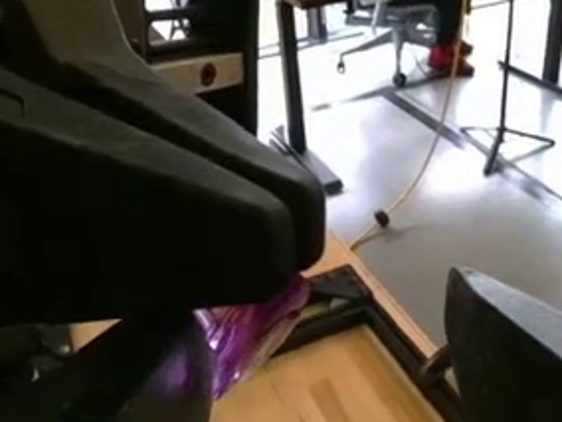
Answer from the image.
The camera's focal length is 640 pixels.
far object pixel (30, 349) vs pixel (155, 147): Pixel (30, 349).
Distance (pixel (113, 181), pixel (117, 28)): 5 centimetres.
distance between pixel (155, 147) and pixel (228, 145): 1 centimetre.
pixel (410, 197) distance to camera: 248 centimetres.
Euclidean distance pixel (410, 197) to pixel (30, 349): 203 centimetres.
